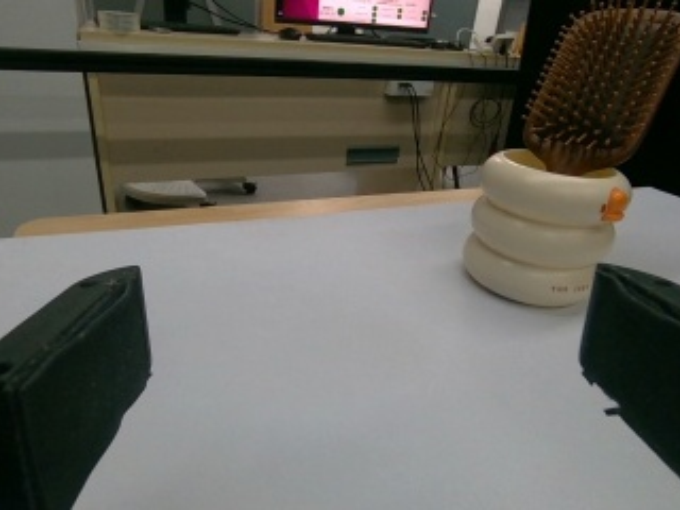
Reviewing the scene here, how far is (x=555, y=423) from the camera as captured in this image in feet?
0.809

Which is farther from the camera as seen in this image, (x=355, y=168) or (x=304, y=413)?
(x=355, y=168)

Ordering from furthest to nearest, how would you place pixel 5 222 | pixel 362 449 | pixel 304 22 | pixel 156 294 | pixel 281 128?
pixel 304 22 → pixel 281 128 → pixel 5 222 → pixel 156 294 → pixel 362 449

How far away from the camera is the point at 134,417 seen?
22.1 cm

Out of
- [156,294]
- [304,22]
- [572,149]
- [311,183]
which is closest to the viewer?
[156,294]

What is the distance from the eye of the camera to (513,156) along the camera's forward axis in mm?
363

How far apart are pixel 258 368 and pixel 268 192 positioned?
201.0 centimetres

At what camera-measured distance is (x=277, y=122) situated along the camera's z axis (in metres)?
1.478

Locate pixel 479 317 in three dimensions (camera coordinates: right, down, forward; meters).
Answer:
(0.098, 0.044, 0.333)

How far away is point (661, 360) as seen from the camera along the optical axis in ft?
0.250

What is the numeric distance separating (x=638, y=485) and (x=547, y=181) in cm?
18.2

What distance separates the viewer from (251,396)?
9.54 inches

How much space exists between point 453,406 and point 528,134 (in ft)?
0.725

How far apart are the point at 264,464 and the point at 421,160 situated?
1.664m

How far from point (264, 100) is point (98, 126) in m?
0.489

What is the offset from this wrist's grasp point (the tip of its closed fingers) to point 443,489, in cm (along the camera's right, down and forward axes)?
(4.2, 9.5, 9.0)

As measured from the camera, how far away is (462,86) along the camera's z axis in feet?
5.525

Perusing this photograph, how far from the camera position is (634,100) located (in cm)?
32.8

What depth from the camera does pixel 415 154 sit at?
5.709 feet

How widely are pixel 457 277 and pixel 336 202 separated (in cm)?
22.8

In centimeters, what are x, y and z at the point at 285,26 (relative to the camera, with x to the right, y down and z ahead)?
(-19.9, -83.1, 166.3)

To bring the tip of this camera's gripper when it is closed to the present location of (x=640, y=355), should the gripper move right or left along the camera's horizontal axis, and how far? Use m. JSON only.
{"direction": "right", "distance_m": 0.047}

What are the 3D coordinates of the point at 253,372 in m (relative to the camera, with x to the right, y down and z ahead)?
(-0.049, 0.067, 0.259)

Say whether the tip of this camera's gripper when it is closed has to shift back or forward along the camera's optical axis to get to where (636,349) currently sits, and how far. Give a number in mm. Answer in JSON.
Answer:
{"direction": "back", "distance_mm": 33}

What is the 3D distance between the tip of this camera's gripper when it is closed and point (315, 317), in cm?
20.4

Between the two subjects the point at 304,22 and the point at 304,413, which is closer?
the point at 304,413

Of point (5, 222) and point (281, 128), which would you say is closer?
point (5, 222)
